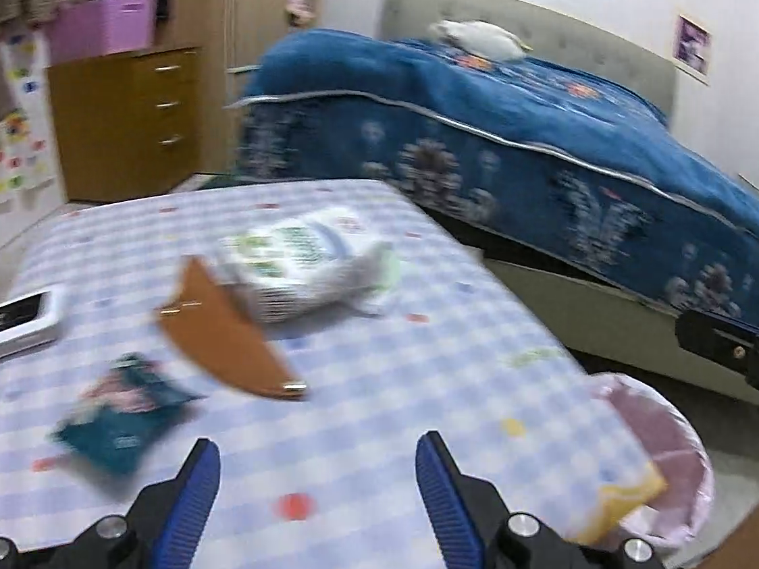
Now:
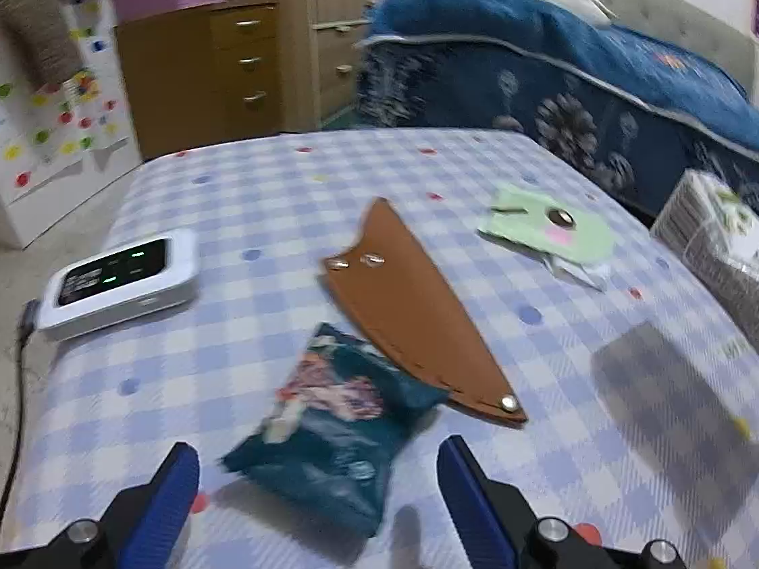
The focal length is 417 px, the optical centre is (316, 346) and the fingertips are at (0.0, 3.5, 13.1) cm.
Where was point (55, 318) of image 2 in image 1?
out of view
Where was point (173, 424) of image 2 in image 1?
[38, 420]
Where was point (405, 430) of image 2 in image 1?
[166, 420]
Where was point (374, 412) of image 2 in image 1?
[148, 407]
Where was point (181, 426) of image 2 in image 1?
[43, 419]
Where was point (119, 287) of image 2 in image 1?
[11, 328]
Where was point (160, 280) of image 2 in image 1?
[36, 323]
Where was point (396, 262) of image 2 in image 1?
[210, 303]
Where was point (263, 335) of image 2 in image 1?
[102, 360]
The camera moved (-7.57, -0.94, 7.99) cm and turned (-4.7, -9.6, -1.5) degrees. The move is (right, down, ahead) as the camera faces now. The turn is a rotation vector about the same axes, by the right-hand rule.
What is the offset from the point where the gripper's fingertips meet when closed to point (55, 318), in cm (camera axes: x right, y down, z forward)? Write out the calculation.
Match in image 1: out of view, so can't triangulate
Depth by eye ≈ 18.5 cm
Right of the camera ≈ -13.6 cm
Down from the camera ≈ -1.4 cm
Offset = (right, down, depth) − fingertips = (-13.6, -1.4, 18.5) − (0.0, 3.5, 13.1) = (-13.6, -4.9, 5.4) cm
Would closing now pinch that exact spot? no
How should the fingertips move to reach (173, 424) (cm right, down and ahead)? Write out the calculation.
Match in image 1: (38, 420)
Lens distortion: too large to triangulate
Depth by eye ≈ 15.8 cm
Right of the camera ≈ -5.8 cm
Down from the camera ≈ 3.2 cm
Offset = (right, down, depth) − fingertips = (-5.8, 3.2, 15.8) − (0.0, 3.5, 13.1) = (-5.8, -0.3, 2.7) cm
Would closing now pinch that exact spot? no
